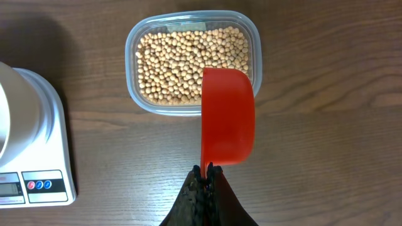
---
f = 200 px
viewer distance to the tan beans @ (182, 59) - 26 centimetres
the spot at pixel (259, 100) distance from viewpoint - 31 centimetres
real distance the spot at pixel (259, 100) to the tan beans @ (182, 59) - 13 centimetres
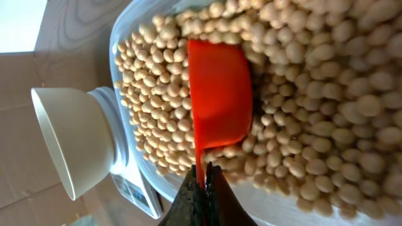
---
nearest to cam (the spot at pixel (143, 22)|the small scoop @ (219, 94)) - the small scoop @ (219, 94)
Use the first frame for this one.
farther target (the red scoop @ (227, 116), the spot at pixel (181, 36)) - the spot at pixel (181, 36)
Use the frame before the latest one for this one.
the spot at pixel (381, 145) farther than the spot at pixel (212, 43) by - 4 centimetres
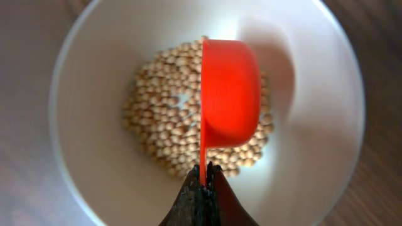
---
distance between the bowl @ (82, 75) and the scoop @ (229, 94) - 9 centimetres
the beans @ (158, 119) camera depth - 17 centimetres
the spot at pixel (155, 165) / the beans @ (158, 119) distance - 4 centimetres
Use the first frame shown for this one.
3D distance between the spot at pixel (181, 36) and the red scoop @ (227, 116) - 19 centimetres
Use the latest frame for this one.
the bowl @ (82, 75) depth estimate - 13 centimetres
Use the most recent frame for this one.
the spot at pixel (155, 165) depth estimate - 17 centimetres
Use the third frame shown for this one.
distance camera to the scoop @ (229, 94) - 10 centimetres
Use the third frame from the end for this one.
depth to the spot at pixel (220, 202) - 6 centimetres
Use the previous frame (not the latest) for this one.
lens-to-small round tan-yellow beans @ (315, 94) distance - 8 centimetres
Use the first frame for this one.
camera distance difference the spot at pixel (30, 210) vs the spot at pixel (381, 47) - 5 centimetres
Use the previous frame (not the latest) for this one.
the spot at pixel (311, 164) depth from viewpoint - 8 centimetres
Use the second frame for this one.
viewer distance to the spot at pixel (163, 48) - 11 centimetres
